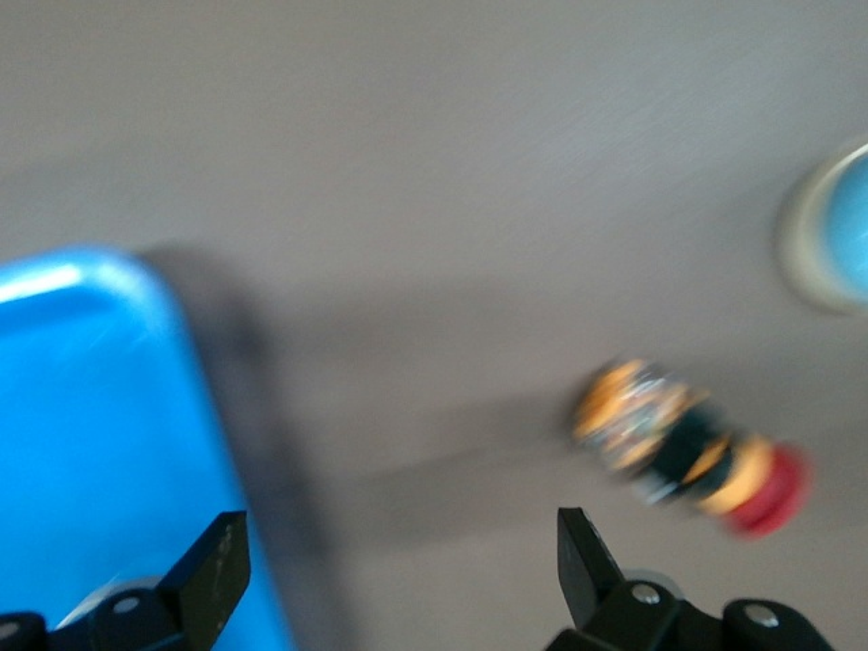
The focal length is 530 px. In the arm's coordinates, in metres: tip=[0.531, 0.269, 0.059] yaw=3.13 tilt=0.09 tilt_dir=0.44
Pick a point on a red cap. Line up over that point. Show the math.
Red cap: at (772, 491)
Going straight down, the gripper lands at: (422, 441)
Offset right in the picture ≈ 0.131 m
Offset up in the picture ≈ -0.006 m
Picture right, in the arm's axes = (cos(yaw), sin(yaw)) = (cos(3.13), sin(3.13)) = (-1.000, 0.012)
Picture up, in the arm's axes = (-sin(yaw), cos(yaw)) = (-0.012, -1.000)
Move = offset right × picture right + offset up × picture up = 0.131 × (-1.000, 0.012) + (-0.006) × (-0.012, -1.000) = (-0.131, 0.008) m
Goal = tip + move = (0.531, 0.269) + (-0.131, 0.008) = (0.400, 0.277) m
Distance to move = √((-0.131)² + 0.008²) = 0.131 m
Lined up already (within 0.02 m)? 0.131 ≥ 0.02, so no
